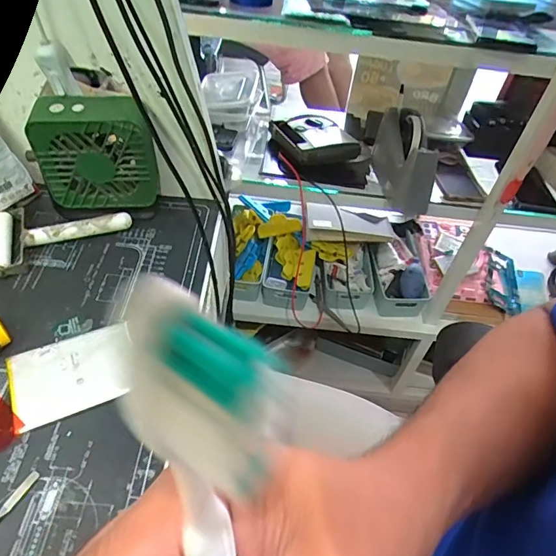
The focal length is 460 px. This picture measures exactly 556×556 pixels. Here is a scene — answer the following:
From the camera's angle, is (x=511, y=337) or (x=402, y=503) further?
(x=511, y=337)

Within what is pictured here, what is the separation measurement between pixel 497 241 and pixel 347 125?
2.187 ft

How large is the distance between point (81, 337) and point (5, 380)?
0.059 metres

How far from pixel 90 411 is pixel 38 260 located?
16.4 cm

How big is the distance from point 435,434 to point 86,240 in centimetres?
35.2

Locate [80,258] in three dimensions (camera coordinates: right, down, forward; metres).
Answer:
(-0.182, -0.018, 0.420)

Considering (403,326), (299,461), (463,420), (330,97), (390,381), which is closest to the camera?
(299,461)

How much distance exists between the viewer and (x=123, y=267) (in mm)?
417

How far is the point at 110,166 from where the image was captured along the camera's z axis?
0.406 meters

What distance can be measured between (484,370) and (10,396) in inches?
12.81

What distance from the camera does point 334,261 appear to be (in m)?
1.010

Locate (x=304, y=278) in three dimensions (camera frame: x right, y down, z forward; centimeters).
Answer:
(5.7, 0.1, 98.0)

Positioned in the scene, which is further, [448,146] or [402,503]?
[448,146]

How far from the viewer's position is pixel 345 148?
840 mm

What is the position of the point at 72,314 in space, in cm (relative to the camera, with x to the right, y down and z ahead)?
(-17.2, 3.1, 38.0)

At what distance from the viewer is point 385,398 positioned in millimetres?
1249

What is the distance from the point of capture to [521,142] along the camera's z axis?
658mm

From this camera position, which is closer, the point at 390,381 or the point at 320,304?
the point at 320,304

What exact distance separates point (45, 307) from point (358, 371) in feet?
3.249

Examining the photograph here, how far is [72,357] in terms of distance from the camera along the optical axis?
0.351m

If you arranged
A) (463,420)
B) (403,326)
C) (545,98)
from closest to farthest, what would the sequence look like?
(463,420), (545,98), (403,326)

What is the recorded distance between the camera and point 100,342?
361mm

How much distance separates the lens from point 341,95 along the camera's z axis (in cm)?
143.9
